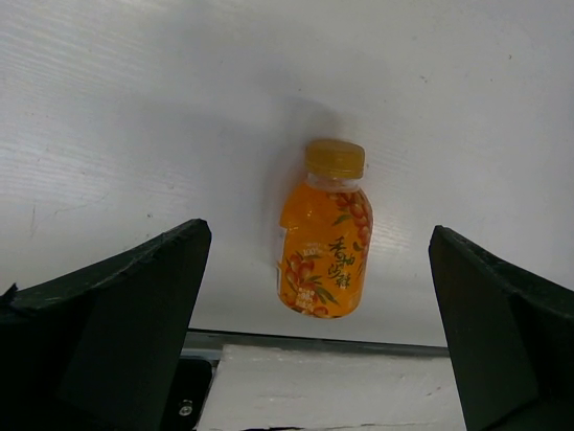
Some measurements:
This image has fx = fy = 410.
1. Find the true width of the orange juice bottle at 326,217. Give it in inches. Just the number.
2.4
2. Please tell me how long the orange juice bottle at 326,217 is. Give it in inches. Just the number.
4.7
3. What is the depth value of the orange juice bottle at 326,217? Give it in inches. Just the number.
10.3
